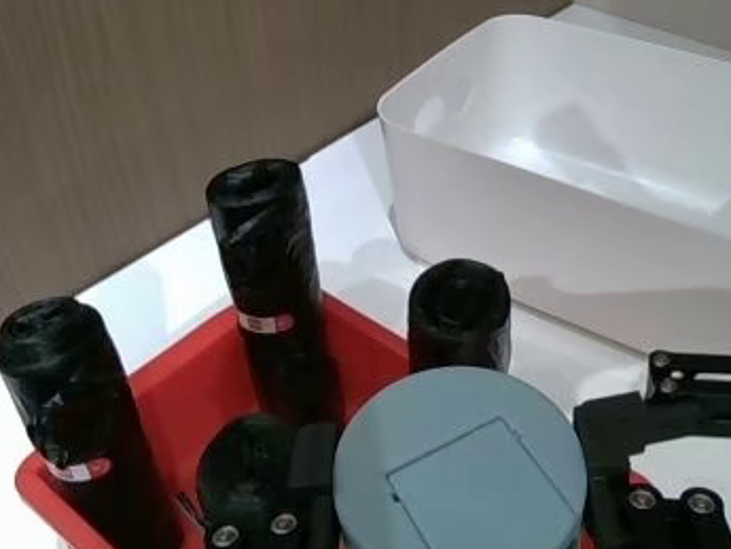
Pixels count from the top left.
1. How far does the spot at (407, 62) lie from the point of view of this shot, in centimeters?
The camera is 73.9 cm from the spot at (407, 62).
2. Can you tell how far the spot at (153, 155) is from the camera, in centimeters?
Roughly 58.8 cm from the viewpoint.
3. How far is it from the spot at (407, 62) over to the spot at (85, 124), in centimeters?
31.1 cm
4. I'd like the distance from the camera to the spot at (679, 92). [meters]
The camera is 0.585 m from the spot at (679, 92).
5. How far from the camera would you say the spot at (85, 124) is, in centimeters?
About 53.7 cm from the camera.
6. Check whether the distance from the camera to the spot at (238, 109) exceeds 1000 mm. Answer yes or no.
No.
